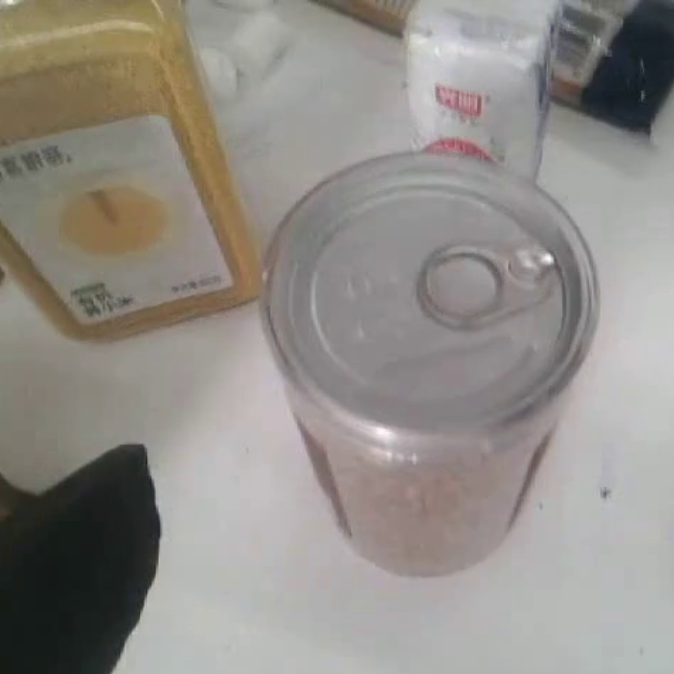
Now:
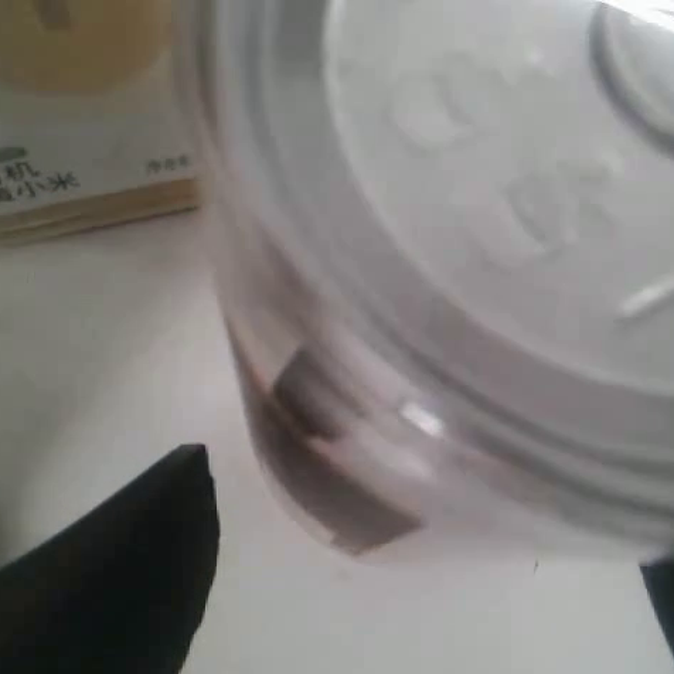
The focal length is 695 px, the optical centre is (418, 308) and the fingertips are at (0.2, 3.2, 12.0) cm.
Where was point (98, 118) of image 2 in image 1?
[140, 264]
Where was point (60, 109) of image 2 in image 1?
[120, 261]
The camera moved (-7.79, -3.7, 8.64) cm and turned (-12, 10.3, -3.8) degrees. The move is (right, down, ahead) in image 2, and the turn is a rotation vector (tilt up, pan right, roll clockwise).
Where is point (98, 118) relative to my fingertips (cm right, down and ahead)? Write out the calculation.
Match in image 1: (140, 264)
Lens distortion: small
Corrected for the turn = (140, 264) rotated by (12, -10.3, 3.8) degrees = (-25, 75)
Disparity in x = -25 − 98 = -123 px
Pixels from centre = -25 − 418 = -443 px
Depth = (focal length × move right − pixels from centre × move ahead) / disparity = (695 × (-7.79) − (-443) × 8.64) / (-123) = (-5414.05 − (-3827.52)) / (-123) = -1586.53 / (-123) = 12.9 cm
Right of the camera = (x − centre x) × depth / focal length = (98 − 418) × 12.9 / 695 = -5.9 cm
Down from the camera = (y − centre y) × depth / focal length = (118 − 308) × 12.9 / 695 = -3.5 cm
From the fingertips = (right, down, depth) − fingertips = (-5.9, -3.5, 12.9) − (0.2, 3.2, 12.0) = (-6.1, -6.7, 0.9) cm
Between the fingers? no
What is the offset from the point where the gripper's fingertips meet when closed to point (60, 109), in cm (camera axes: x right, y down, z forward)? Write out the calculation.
Match in image 1: (120, 261)
Lens distortion: small
Corrected for the turn = (120, 261) rotated by (12, -10.3, 3.8) degrees = (-50, 69)
Disparity in x = -50 − 60 = -110 px
Pixels from centre = -50 − 418 = -468 px
Depth = (focal length × move right − pixels from centre × move ahead) / disparity = (695 × (-7.79) − (-468) × 8.64) / (-110) = (-5414.05 − (-4043.52)) / (-110) = -1370.53 / (-110) = 12.5 cm
Right of the camera = (x − centre x) × depth / focal length = (60 − 418) × 12.5 / 695 = -6.4 cm
Down from the camera = (y − centre y) × depth / focal length = (109 − 308) × 12.5 / 695 = -3.6 cm
From the fingertips = (right, down, depth) − fingertips = (-6.4, -3.6, 12.5) − (0.2, 3.2, 12.0) = (-6.6, -6.8, 0.5) cm
Between the fingers? no
